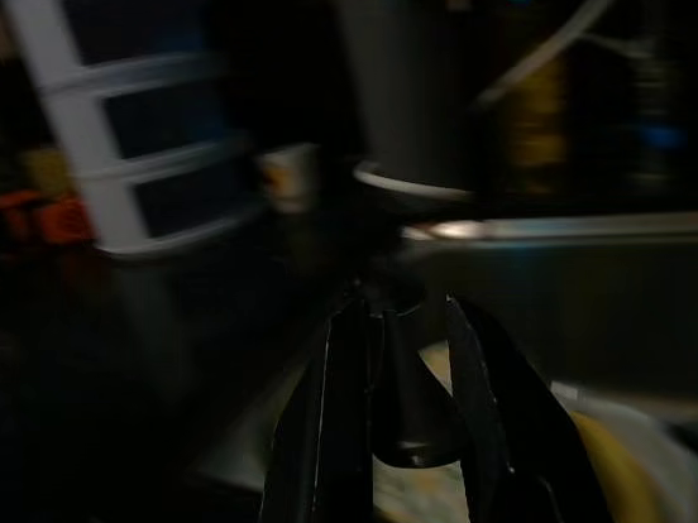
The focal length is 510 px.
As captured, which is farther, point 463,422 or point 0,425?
point 0,425

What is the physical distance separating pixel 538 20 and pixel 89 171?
51.6 centimetres

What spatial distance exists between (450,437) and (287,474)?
0.084ft

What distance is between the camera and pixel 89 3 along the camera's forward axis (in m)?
0.546

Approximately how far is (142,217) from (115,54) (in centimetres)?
18.4

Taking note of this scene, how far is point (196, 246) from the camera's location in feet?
2.042

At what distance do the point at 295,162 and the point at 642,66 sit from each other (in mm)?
399

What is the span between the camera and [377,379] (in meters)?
0.087

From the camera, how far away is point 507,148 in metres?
0.562

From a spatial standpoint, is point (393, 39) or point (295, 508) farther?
point (393, 39)

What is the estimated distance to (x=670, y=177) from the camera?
1.560 feet

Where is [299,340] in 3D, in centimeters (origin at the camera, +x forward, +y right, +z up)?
(39.4, -3.7, -5.9)

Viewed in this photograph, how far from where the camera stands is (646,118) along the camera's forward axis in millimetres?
455

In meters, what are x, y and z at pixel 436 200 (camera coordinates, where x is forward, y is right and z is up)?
(0.530, 0.092, 0.065)

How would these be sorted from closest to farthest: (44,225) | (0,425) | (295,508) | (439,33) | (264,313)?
(295,508) → (0,425) → (264,313) → (439,33) → (44,225)

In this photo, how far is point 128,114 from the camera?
584 millimetres

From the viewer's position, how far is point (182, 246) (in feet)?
2.041

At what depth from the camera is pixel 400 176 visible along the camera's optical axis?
1.819 feet

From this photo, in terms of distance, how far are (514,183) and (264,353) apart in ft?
1.164

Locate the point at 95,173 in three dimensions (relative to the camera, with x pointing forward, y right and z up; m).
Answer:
(0.595, -0.290, 0.101)

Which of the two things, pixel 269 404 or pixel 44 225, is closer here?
pixel 269 404

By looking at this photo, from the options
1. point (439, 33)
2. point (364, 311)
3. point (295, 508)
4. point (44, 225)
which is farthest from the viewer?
point (44, 225)

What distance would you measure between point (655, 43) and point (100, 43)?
1.842 ft
